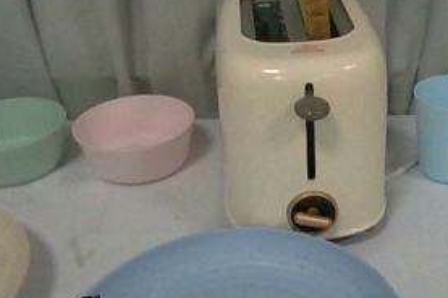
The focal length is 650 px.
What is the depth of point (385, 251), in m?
0.524
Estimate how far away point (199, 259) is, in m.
0.494
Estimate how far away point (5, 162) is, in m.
0.604
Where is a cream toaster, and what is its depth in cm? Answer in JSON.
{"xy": [304, 102], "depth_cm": 44.5}
